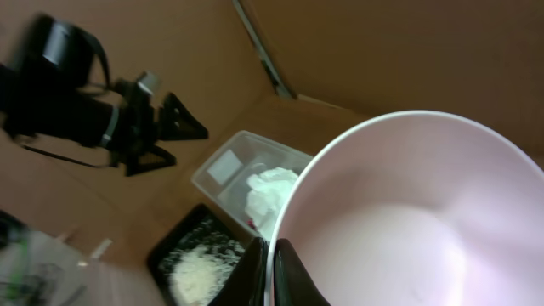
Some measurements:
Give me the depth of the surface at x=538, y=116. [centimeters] 43.0 centimeters.
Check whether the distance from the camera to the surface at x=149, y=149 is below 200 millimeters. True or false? false
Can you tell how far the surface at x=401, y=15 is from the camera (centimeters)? About 47.1 centimeters from the camera.
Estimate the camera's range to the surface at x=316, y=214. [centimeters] About 13.5 centimeters.
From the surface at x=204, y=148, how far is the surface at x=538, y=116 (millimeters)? Estimated: 827 millimeters.
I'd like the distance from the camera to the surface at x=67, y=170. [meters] Close to 0.713 meters.
